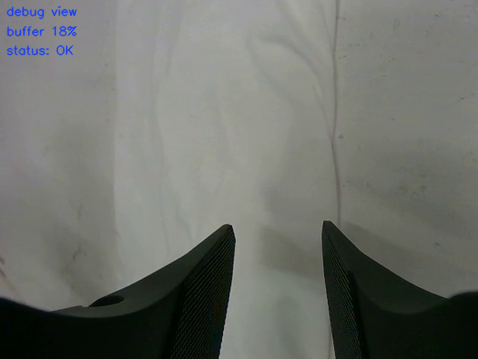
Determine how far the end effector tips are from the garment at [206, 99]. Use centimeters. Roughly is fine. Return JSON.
{"value_cm": 11}

